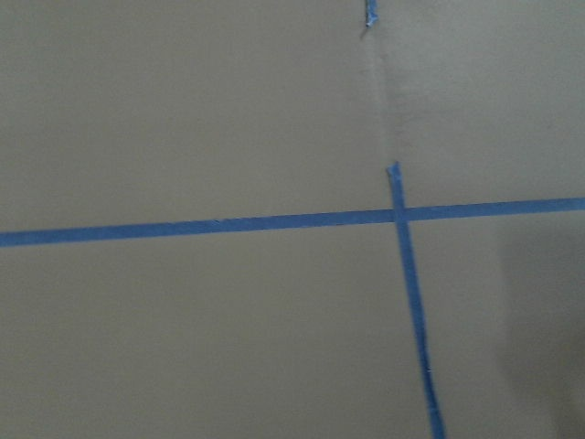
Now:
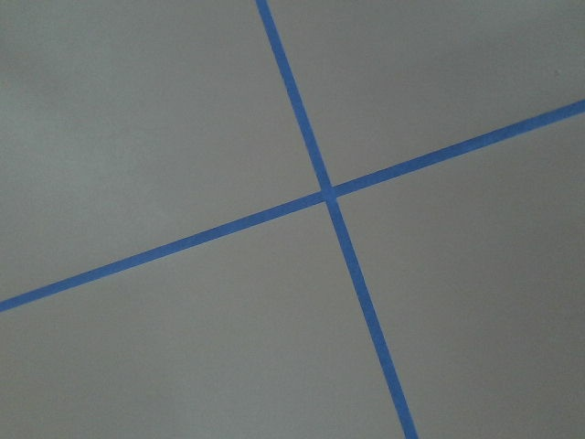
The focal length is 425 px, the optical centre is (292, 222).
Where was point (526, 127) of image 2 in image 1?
[84, 238]
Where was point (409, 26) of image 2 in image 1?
[7, 90]
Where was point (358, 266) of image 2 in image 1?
out of view
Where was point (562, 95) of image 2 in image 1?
[134, 214]
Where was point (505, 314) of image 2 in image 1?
out of view
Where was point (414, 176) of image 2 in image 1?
out of view
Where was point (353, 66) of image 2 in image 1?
out of view
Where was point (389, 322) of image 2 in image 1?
out of view
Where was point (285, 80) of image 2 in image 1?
out of view
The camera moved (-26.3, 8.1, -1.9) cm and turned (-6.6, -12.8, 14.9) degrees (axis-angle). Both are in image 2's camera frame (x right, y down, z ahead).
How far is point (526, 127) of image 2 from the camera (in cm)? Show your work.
In image 1: (84, 238)
Lens distortion: small
Without the rotation = (84, 238) rotated by (6.6, 12.8, -14.9) degrees = (195, 227)
Disparity in x = 195 - 526 = -331 px
Pixels from centre = 195 - 292 = -97 px
Depth = (focal length · move right - pixels from centre · move ahead) / disparity = (425 · (-26.3) - (-97) · (-1.9)) / (-331) = (-11177.5 - 184.3) / (-331) = -11361.8 / (-331) = 34.3 cm
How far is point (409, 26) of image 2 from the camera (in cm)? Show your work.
In image 1: (7, 90)
Lens distortion: small
Without the rotation = (7, 90) rotated by (6.6, 12.8, -14.9) degrees = (94, 115)
Disparity in x = 94 - 409 = -315 px
Pixels from centre = 94 - 292 = -198 px
Depth = (focal length · move right - pixels from centre · move ahead) / disparity = (425 · (-26.3) - (-198) · (-1.9)) / (-315) = (-11177.5 - 376.2) / (-315) = -11553.7 / (-315) = 36.7 cm
